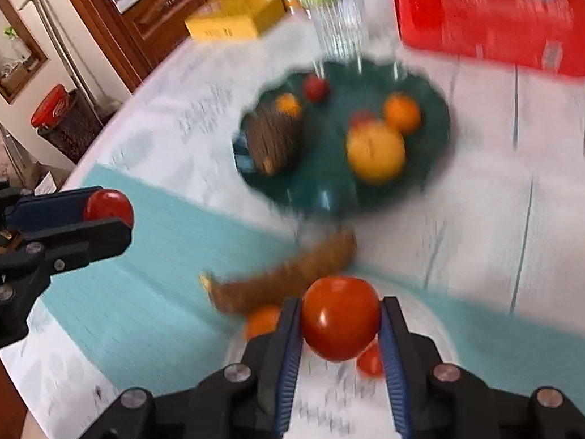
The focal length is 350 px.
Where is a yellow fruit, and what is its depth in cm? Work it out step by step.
Pixel: (374, 147)
Endpoints: (372, 122), (379, 184)
Apparent span = √((379 - 372)² + (184 - 122)²) = 62 px
Actual span ≈ 5.9 cm
Depth = focal length · actual span / apparent span = 350 · 5.9 / 62 = 33.3 cm
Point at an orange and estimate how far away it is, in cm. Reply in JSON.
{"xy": [400, 109], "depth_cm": 34.7}
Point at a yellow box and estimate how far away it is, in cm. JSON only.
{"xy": [246, 14], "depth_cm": 51.5}
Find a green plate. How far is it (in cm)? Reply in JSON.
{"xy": [321, 186], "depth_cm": 34.8}
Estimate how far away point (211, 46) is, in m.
0.57
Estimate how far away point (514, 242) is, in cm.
28.9
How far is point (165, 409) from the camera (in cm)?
6.6
